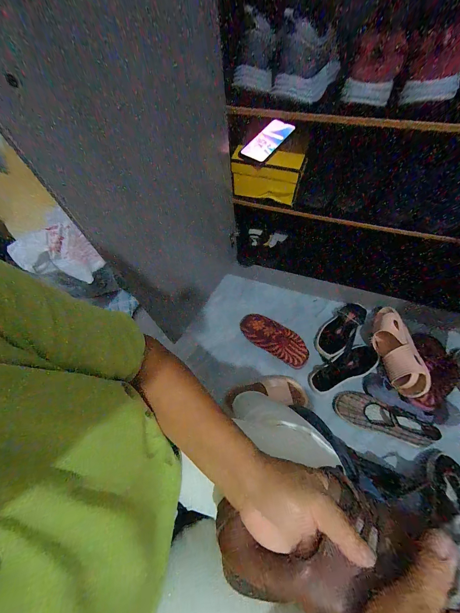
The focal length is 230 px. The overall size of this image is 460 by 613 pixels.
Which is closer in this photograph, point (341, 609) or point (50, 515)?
point (50, 515)

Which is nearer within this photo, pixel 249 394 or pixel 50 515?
pixel 50 515

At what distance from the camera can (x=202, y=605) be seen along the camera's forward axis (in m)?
0.251

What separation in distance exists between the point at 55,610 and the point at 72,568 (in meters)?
0.017

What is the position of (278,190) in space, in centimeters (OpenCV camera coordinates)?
(14.4, -34.6, 69.7)

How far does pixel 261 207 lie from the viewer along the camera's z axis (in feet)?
2.335

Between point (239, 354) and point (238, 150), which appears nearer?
point (238, 150)

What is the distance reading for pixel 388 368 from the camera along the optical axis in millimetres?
641

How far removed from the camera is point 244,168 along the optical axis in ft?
2.098

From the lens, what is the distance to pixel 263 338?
2.345 feet

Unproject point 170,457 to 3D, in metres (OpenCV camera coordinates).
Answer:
(-0.071, 0.180, 0.279)

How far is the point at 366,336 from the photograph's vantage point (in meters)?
0.741

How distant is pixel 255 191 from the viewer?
0.701m

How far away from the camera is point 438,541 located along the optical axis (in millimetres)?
175

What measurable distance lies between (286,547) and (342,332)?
2.173 ft

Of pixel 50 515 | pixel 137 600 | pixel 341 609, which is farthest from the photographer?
pixel 137 600

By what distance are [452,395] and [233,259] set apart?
0.723m

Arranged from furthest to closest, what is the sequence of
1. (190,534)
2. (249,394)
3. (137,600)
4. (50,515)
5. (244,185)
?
1. (244,185)
2. (249,394)
3. (190,534)
4. (137,600)
5. (50,515)

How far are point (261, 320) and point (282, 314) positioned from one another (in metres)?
0.110

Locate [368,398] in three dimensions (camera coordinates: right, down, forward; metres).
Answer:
(0.387, 0.257, 0.653)

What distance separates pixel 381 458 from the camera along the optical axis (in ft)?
1.934

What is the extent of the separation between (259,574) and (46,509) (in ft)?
0.581

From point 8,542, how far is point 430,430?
78.0 cm
